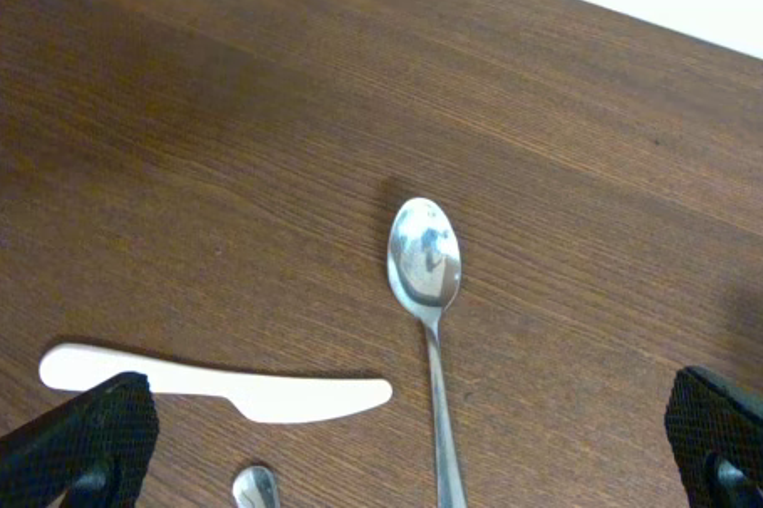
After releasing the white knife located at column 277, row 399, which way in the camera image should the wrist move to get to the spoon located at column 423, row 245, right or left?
Right

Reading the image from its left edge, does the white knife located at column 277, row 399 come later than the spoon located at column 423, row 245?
No

